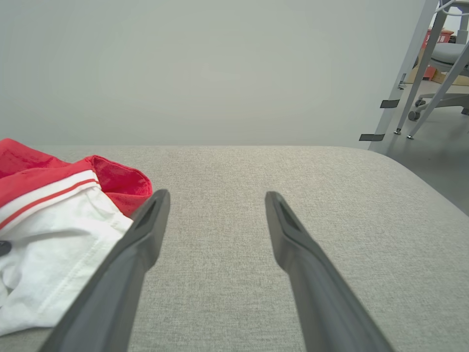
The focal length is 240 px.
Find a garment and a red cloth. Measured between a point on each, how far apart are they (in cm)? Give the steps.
Garment: at (49, 204), depth ~ 19.0 cm
Red cloth: at (4, 180), depth ~ 19.6 cm
Offset in the image plane ~ 4.7 cm
Depth offset = 19.6 - 19.0 = 0.6 cm
Straight-line distance = sqrt(offset in the image plane**2 + depth offset**2) = sqrt(4.7**2 + 0.6**2) = 4.7 cm
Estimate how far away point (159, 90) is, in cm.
58.4
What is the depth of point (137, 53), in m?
0.538
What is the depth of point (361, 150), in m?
0.436
